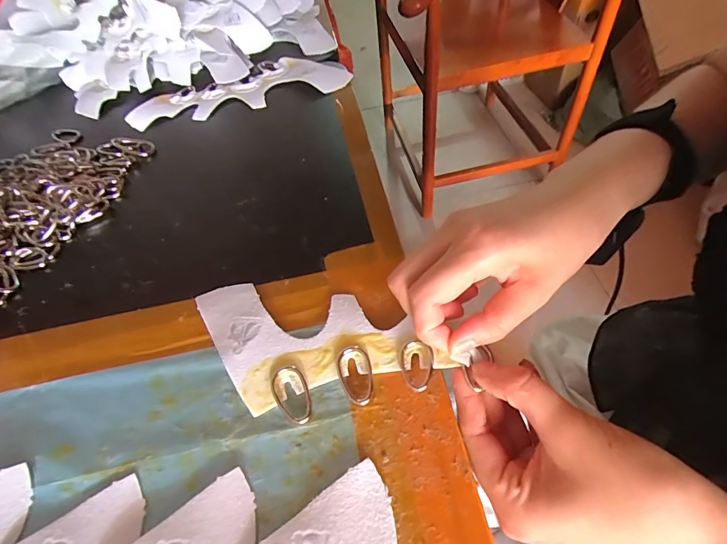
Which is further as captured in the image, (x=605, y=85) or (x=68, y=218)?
(x=605, y=85)

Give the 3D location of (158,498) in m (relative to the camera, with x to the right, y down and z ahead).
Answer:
(-0.105, 0.117, 0.210)

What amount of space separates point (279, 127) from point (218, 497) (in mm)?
347

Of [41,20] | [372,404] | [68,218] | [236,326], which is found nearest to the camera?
[372,404]

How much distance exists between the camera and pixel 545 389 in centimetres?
19.8

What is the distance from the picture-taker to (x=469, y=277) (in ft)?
0.674

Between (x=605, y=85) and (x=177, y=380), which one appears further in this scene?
(x=605, y=85)

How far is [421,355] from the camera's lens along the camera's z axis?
235 millimetres

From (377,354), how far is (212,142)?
0.303m

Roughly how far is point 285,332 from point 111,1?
0.442 m

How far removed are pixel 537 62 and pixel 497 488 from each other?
105.1 cm

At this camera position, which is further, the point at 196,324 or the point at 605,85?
the point at 605,85

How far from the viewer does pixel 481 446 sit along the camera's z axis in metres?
0.206

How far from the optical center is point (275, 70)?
0.452 metres

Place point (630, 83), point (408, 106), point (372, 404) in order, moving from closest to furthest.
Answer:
point (372, 404), point (630, 83), point (408, 106)

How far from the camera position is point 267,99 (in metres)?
0.427

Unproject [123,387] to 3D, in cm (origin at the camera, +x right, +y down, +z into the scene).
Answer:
(-14.6, 7.0, 24.9)

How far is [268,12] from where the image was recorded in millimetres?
490

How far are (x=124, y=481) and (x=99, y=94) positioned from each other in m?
0.405

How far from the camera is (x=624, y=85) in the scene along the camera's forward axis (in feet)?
4.343

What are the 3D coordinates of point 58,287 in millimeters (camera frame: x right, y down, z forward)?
(-225, 12, 302)

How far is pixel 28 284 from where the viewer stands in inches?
12.07

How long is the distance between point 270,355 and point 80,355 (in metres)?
0.129
